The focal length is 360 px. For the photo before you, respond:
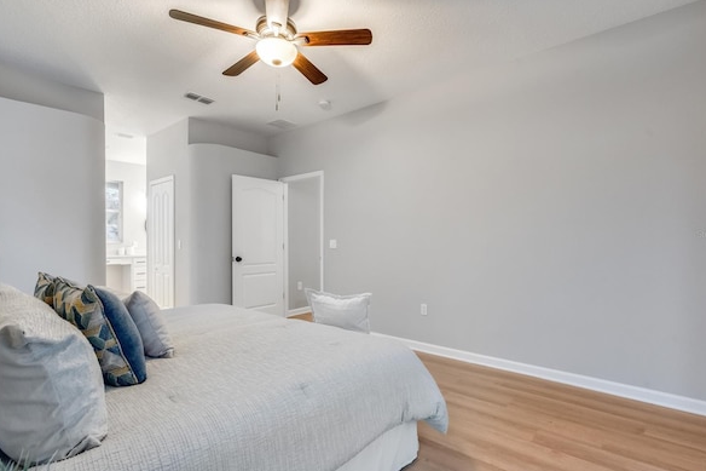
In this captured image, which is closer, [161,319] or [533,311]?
[161,319]

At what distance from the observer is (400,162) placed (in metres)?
4.05

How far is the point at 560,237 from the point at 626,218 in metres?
0.47

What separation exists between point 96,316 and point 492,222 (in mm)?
3080

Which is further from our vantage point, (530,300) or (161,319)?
(530,300)

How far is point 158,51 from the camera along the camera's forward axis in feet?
9.94

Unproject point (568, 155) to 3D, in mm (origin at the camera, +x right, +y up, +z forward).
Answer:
(1791, 663, 2983)

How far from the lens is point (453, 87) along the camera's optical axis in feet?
11.9

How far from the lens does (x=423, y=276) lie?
12.6 feet

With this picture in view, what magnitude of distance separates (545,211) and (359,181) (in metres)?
2.13

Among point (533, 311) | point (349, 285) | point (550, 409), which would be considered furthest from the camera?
point (349, 285)

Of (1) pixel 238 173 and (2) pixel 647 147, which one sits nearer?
(2) pixel 647 147

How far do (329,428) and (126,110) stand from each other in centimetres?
464

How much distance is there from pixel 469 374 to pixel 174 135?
473 cm

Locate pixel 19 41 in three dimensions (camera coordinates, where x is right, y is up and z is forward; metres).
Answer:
(-2.68, 1.55, 2.88)

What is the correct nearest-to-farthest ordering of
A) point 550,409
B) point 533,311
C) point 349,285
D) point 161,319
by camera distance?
point 161,319 → point 550,409 → point 533,311 → point 349,285

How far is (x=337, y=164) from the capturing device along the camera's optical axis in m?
4.68

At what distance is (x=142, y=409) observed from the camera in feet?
3.83

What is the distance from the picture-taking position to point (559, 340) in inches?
119

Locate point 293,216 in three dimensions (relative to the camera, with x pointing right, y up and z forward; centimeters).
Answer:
(-96, 31, 574)

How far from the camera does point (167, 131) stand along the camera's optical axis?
16.7ft

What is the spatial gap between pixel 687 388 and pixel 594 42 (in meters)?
2.65

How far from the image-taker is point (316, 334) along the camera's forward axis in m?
2.04
